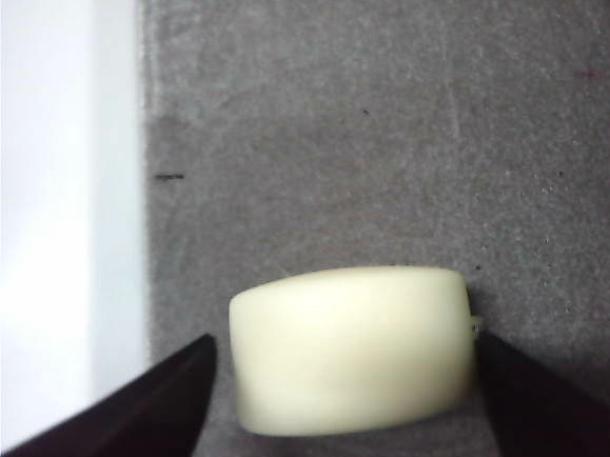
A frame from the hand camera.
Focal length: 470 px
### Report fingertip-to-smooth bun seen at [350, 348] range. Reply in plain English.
Around 2.2 cm, I'd say.

